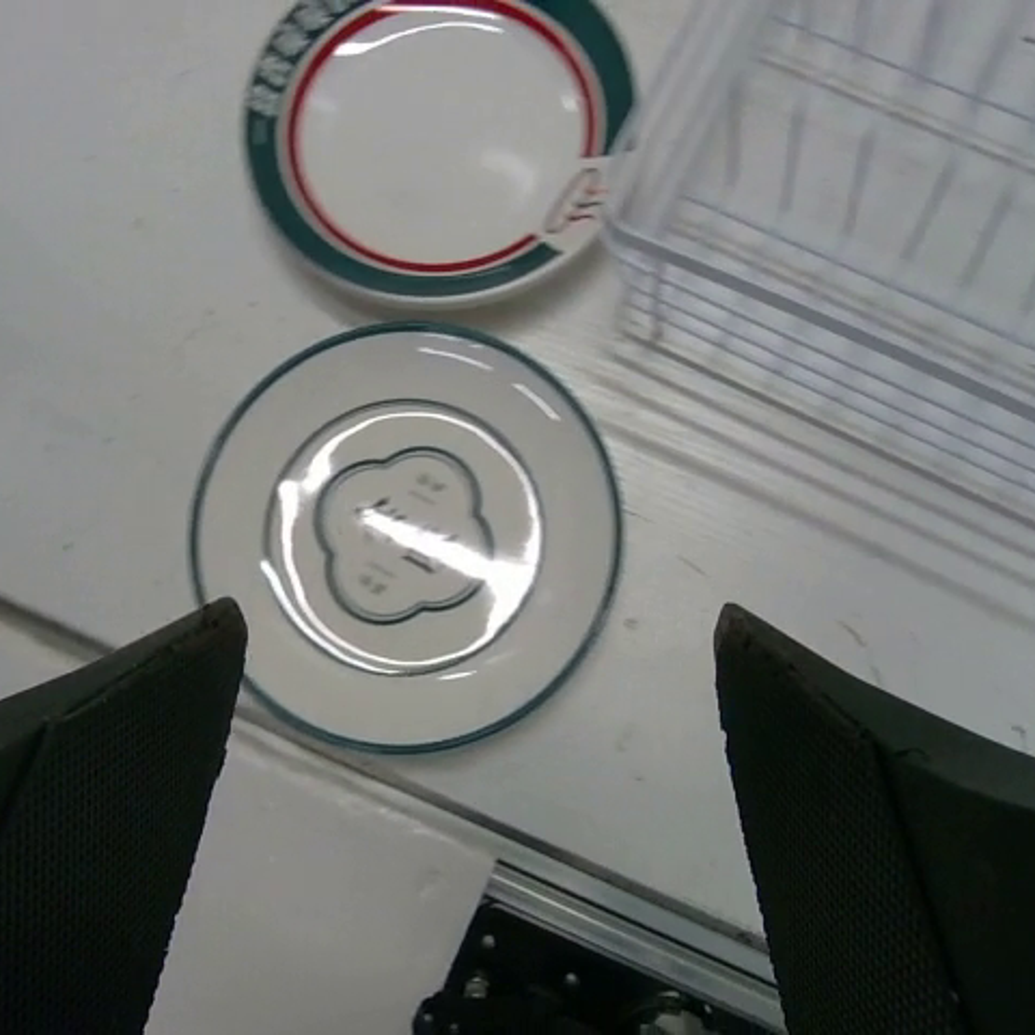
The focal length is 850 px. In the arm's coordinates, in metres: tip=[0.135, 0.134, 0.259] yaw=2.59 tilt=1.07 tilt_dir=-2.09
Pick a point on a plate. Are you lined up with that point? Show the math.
Plate: at (408, 512)
Going straight down, the gripper lands at: (530, 662)
Error right in the picture ≈ -0.059 m
Error up in the picture ≈ 0.071 m
Picture right, in the arm's axes = (cos(yaw), sin(yaw)) = (cos(2.59), sin(2.59)) = (-0.852, 0.524)
Picture up, in the arm's axes = (-sin(yaw), cos(yaw)) = (-0.524, -0.852)
Move = error right · picture right + error up · picture up = -0.059 · (-0.852, 0.524) + 0.071 · (-0.524, -0.852) = (0.013, -0.091) m
New position = tip + move = (0.135, 0.134) + (0.013, -0.091) = (0.148, 0.043) m
Length of the move = √(0.013² + (-0.091)²) = 0.092 m
Lined up (within 0.02 m)? 0.092 ≥ 0.02, so no
